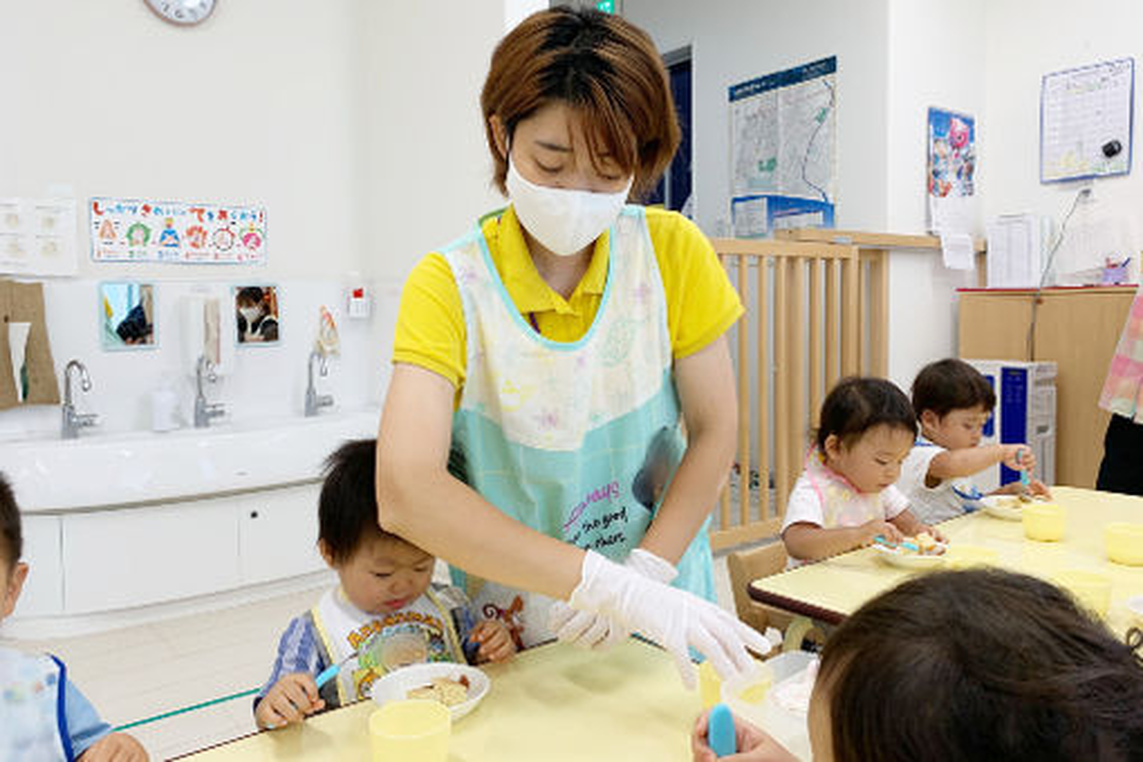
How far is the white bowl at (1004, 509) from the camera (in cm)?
195.4
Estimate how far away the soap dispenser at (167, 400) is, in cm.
334.4
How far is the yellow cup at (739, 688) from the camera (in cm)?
96.8
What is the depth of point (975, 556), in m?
1.600
